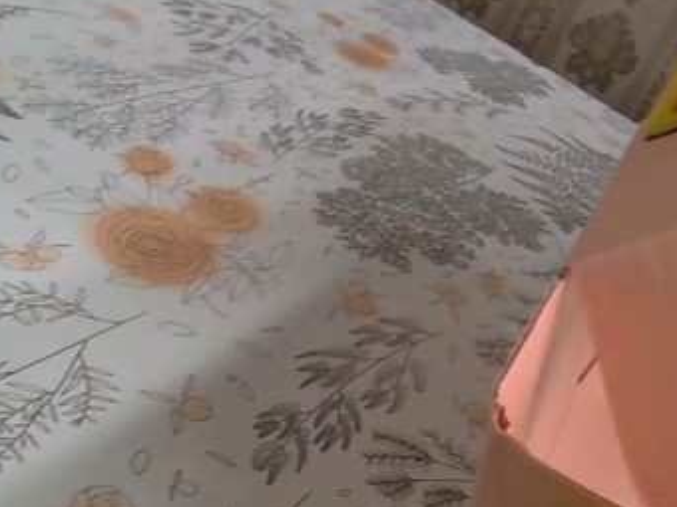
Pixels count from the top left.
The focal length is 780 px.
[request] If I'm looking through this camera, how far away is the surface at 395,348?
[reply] Approximately 27.8 cm.
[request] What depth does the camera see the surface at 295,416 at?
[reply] 23.3 cm or so.
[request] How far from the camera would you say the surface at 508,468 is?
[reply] 8.6 cm from the camera.
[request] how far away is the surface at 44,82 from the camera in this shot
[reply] Roughly 34.5 cm.
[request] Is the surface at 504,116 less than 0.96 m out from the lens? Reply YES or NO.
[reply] YES
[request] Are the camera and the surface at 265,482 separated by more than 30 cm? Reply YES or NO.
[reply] NO
